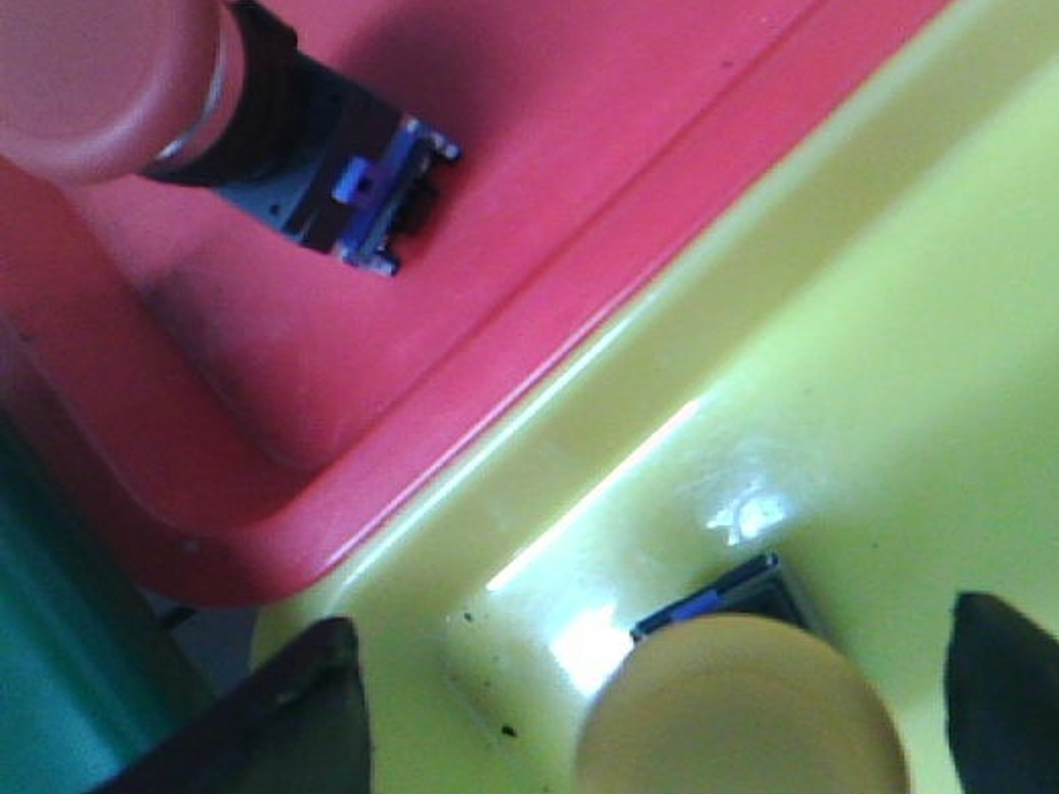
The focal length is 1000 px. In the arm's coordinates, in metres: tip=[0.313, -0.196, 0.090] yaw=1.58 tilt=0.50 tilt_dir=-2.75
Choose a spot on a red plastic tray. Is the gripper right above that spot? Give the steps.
Red plastic tray: pixel (237, 398)
Spot straight below the gripper: (671, 685)
Error right in the image: about -0.106 m
Error up in the image: about 0.045 m
Image right, in the arm's axes = (cos(yaw), sin(yaw)) = (cos(1.58), sin(1.58)) = (-0.009, 1.000)
Image up, in the arm's axes = (-sin(yaw), cos(yaw)) = (-1.000, -0.009)
Move = error right * image right + error up * image up = -0.106 * (-0.009, 1.000) + 0.045 * (-1.000, -0.009) = (-0.044, -0.106) m
New position = tip + move = (0.313, -0.196) + (-0.044, -0.106) = (0.269, -0.302) m
Length of the move = sqrt((-0.044)^2 + (-0.106)^2) = 0.115 m
Lined up (within 0.02 m)? 0.115 >= 0.02, so no
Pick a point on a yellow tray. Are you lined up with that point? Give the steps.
Yellow tray: pixel (984, 351)
Spot straight below the gripper: (671, 685)
Error right in the image: about 0.045 m
Error up in the image: about 0.048 m
Image right, in the arm's axes = (cos(yaw), sin(yaw)) = (cos(1.58), sin(1.58)) = (-0.009, 1.000)
Image up, in the arm's axes = (-sin(yaw), cos(yaw)) = (-1.000, -0.009)
Move = error right * image right + error up * image up = 0.045 * (-0.009, 1.000) + 0.048 * (-1.000, -0.009) = (-0.048, 0.045) m
New position = tip + move = (0.313, -0.196) + (-0.048, 0.045) = (0.265, -0.151) m
Length of the move = sqrt((-0.048)^2 + 0.045^2) = 0.066 m
Lined up (within 0.02 m)? 0.066 >= 0.02, so no
